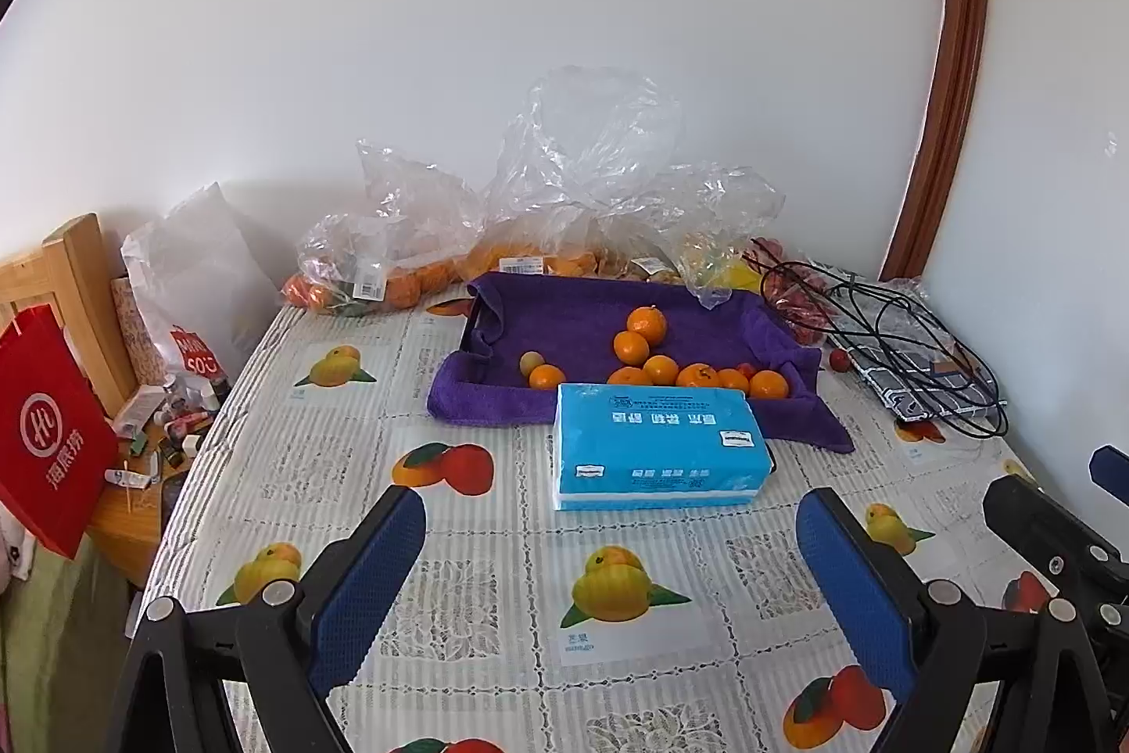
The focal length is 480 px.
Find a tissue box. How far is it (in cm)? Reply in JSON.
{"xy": [629, 448], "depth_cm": 32.5}
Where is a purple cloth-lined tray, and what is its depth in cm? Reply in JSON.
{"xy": [569, 320], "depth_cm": 54.3}
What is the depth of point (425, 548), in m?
0.298
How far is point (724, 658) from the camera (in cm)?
25.6
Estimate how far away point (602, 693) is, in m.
0.233
